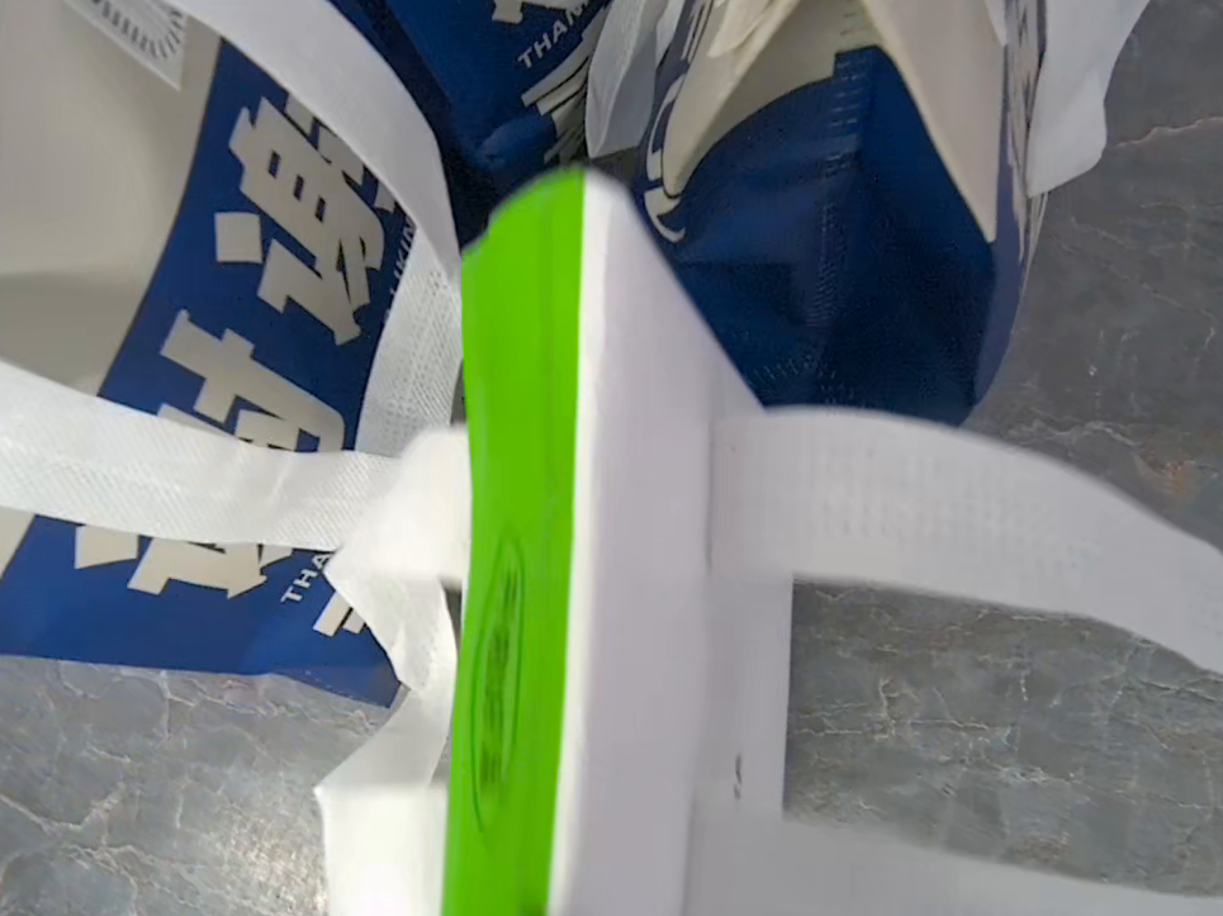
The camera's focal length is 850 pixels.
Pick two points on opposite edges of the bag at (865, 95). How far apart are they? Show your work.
True size ≈ 14.6 cm
Edge pixels: (595, 67), (1103, 120)
Apparent size = √((1103 - 595)² + (120 - 67)²) = 511 px
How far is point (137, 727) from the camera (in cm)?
41.0
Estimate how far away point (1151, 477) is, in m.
0.339
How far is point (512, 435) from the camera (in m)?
0.099
